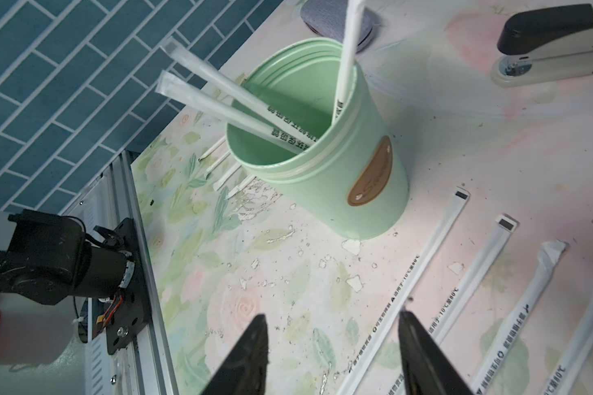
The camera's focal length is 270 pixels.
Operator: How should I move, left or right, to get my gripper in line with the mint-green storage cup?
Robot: Right
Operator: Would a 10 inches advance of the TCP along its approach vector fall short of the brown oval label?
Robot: No
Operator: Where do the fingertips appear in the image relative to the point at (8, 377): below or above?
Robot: Above
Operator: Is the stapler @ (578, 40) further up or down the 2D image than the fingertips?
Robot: Up
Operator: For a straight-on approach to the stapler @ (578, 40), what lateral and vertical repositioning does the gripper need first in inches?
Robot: 8.5 inches right / 2.9 inches up
